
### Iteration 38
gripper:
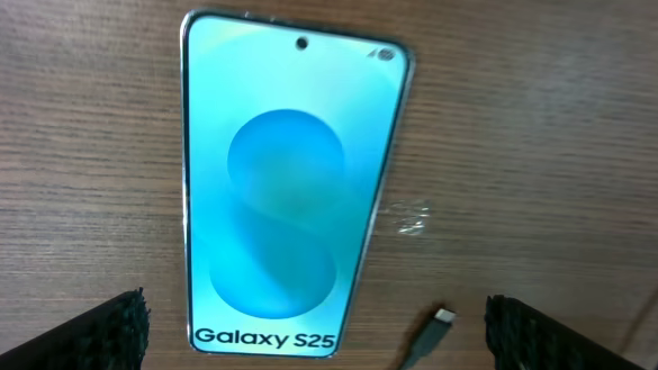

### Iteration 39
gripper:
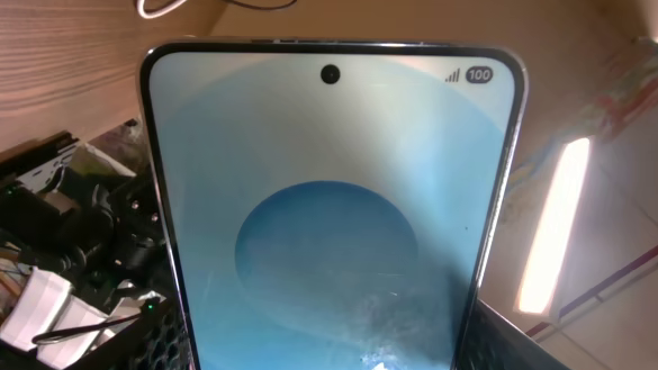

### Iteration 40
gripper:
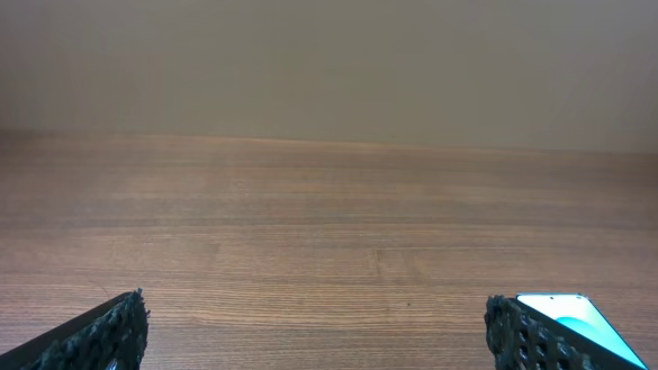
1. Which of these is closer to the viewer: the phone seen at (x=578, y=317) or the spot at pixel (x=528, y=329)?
The spot at pixel (x=528, y=329).
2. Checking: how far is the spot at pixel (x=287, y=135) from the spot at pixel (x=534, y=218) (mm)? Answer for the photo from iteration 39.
2455 mm.
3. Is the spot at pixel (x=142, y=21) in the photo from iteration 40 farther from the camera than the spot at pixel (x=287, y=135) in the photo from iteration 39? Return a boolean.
True
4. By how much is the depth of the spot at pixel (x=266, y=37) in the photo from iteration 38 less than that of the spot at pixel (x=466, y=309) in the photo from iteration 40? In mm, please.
217 mm.
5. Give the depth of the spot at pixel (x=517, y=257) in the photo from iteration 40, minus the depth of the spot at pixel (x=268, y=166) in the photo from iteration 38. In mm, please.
265 mm.
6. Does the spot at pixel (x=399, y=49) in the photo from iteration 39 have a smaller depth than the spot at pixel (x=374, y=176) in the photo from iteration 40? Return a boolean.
True
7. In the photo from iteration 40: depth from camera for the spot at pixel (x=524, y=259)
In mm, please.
391 mm.
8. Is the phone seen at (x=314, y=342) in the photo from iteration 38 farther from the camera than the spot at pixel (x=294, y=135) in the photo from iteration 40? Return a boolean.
False
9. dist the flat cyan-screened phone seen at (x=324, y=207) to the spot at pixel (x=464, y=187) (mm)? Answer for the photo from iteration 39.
30 mm.
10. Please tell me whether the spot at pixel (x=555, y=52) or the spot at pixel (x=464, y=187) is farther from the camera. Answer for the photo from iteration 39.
The spot at pixel (x=555, y=52).
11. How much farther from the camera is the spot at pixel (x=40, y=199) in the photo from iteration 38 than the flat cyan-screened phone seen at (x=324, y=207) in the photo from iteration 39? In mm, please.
52 mm.
